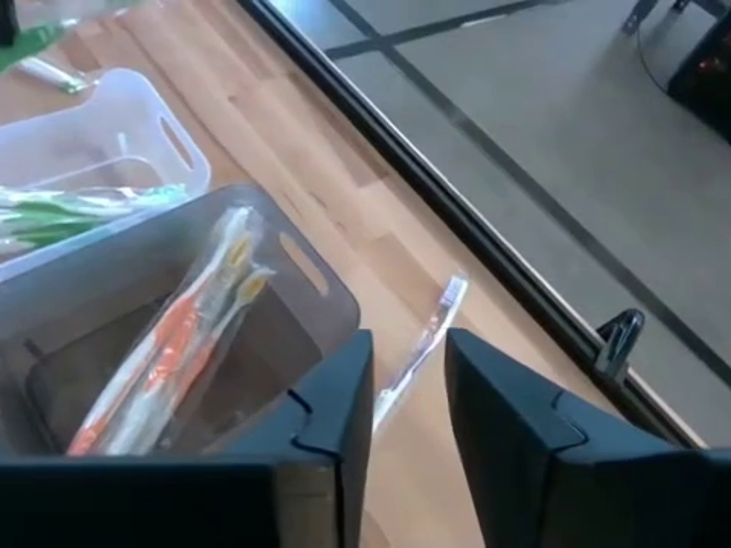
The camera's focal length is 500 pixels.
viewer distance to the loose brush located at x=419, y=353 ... 39.2 centimetres
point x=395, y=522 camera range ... 32.7 centimetres
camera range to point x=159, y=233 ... 32.9 centimetres
